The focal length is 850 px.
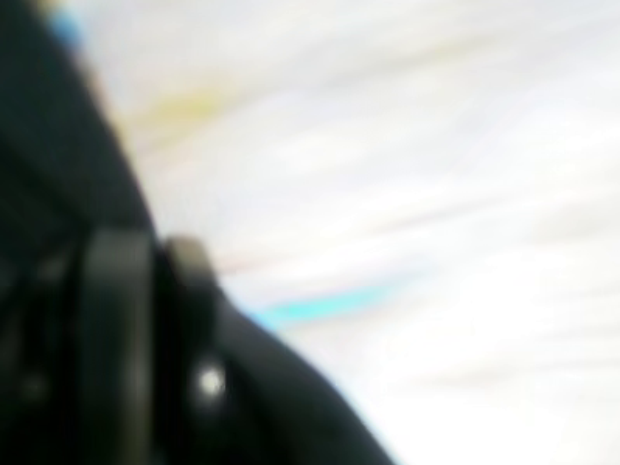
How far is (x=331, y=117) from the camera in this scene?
6.57 inches

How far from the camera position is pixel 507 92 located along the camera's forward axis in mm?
179

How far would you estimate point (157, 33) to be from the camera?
0.516ft

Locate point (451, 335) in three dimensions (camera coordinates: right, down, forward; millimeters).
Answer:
(26, 20, 172)

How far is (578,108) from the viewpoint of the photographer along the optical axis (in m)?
0.184

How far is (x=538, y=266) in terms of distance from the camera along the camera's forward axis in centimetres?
17.9

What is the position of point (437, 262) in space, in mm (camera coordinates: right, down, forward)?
(23, 6, 172)

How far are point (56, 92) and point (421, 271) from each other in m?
0.076

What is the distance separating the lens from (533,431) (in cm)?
17.7

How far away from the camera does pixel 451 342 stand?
0.172m

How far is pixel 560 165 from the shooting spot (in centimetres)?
18.2

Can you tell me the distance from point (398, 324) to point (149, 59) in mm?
68

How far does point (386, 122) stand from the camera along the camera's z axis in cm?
17.0

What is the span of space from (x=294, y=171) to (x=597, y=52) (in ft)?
0.214

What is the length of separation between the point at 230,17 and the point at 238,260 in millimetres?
44

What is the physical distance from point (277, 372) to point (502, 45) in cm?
10.8

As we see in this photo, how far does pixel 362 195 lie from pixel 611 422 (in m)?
0.069

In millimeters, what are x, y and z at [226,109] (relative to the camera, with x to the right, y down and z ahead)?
(-16, -22, 160)
